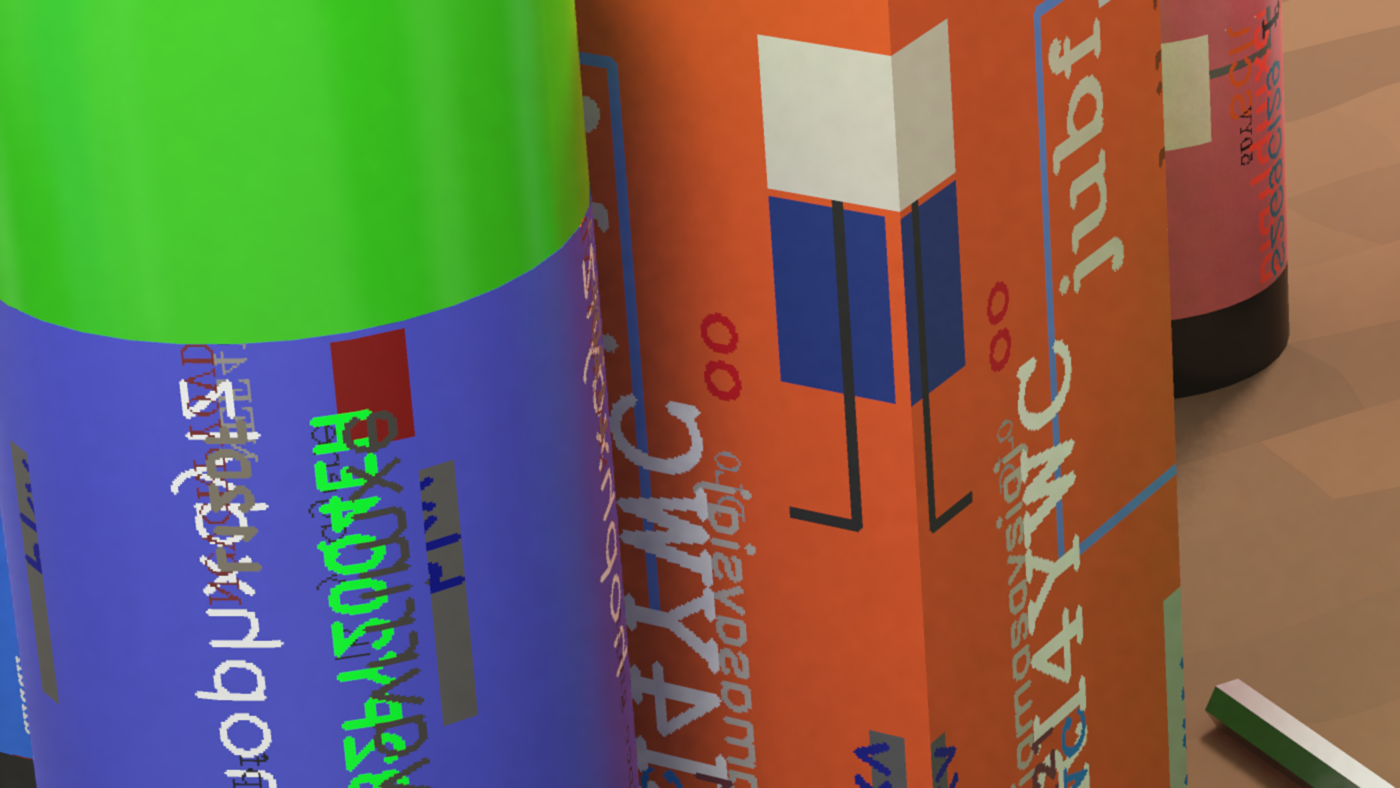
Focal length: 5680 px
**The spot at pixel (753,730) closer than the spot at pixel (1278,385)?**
yep

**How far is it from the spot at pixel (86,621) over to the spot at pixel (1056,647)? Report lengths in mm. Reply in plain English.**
Roughly 142 mm in a straight line.

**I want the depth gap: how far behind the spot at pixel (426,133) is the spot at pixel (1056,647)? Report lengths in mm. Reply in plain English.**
About 103 mm further away.

